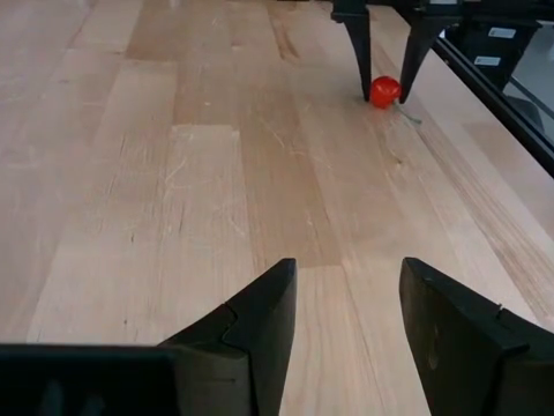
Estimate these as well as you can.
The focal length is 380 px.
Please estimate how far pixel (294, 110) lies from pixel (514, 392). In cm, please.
27.1
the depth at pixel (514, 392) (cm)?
5.0
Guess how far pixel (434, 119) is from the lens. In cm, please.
31.3
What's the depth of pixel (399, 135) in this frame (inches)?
11.3
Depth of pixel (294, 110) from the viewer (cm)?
29.9
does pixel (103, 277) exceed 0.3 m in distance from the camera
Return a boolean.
false
